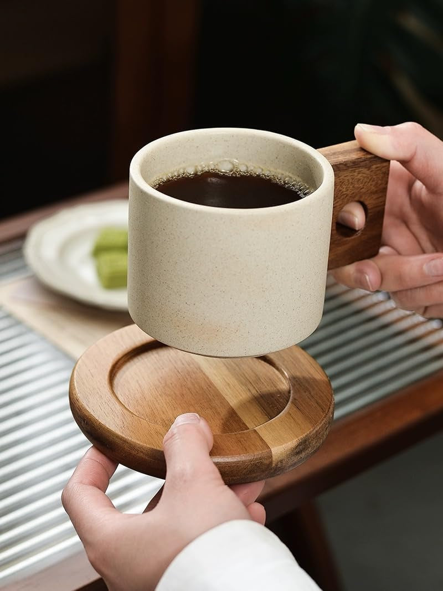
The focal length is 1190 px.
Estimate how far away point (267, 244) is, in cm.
48.8
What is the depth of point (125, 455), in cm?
51.8
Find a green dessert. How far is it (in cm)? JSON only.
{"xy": [112, 257], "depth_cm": 79.6}
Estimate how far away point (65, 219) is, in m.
0.853
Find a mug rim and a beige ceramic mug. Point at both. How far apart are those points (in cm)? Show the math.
Mug rim: pixel (225, 130), depth ≈ 53.8 cm
Beige ceramic mug: pixel (227, 248), depth ≈ 48.6 cm
Gap in the image plane ≈ 5.6 cm
Depth gap = 53.8 − 48.6 = 5.2 cm
Straight-line distance = √(gap in the image plane² + depth gap²) = √(5.6² + 5.2²) = 7.6 cm
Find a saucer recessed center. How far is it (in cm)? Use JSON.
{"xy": [200, 388], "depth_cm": 56.3}
